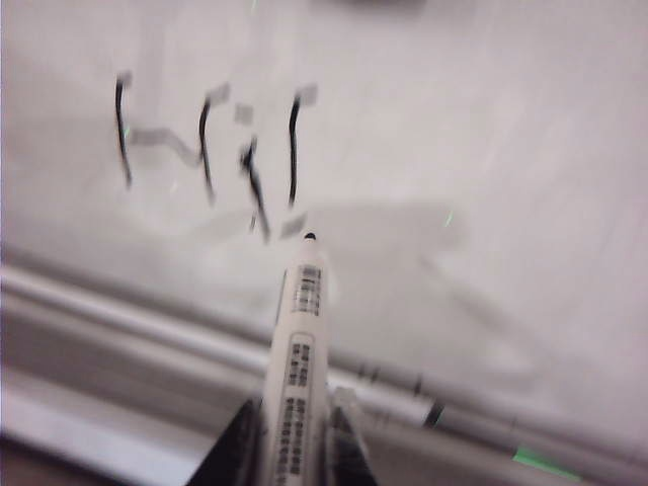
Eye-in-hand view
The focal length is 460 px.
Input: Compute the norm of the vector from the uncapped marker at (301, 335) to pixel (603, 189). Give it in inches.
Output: About 6.1 inches, straight-line.
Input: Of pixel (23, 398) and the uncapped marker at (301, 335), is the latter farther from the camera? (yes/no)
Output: No
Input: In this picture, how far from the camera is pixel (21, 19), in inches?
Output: Roughly 9.1 inches from the viewpoint.
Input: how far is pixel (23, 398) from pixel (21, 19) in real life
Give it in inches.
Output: I'd say 8.7 inches.
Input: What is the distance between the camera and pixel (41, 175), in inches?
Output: The depth is 11.2 inches.
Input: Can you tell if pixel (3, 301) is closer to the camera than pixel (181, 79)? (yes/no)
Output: No
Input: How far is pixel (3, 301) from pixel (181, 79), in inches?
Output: approx 9.4 inches
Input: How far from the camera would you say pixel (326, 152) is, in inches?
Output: The depth is 8.9 inches.
